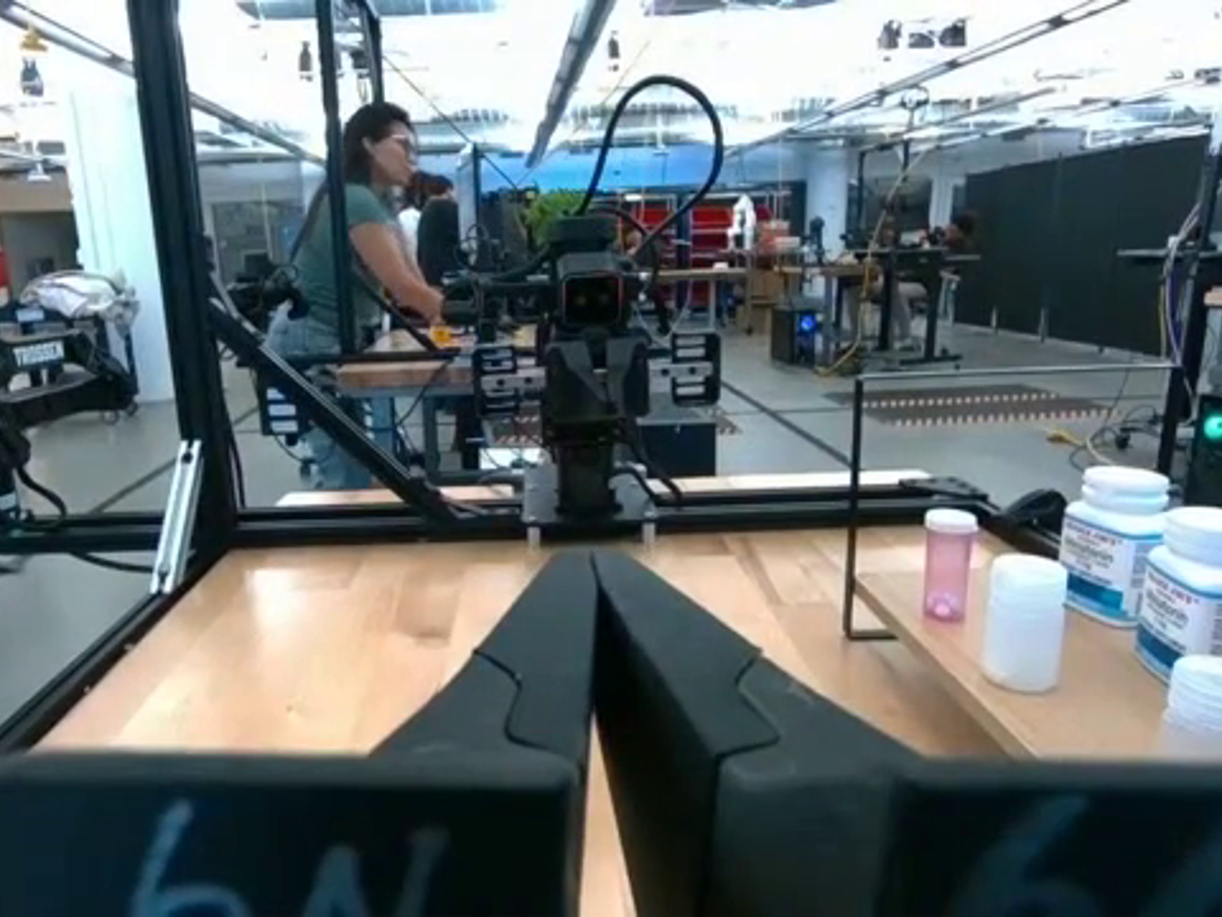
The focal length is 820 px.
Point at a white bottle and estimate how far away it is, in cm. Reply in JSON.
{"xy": [1113, 520], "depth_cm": 45.6}
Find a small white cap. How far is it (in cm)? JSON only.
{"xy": [945, 520], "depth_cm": 48.1}
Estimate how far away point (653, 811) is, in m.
0.079
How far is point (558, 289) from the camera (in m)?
0.637
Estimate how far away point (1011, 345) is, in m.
4.283
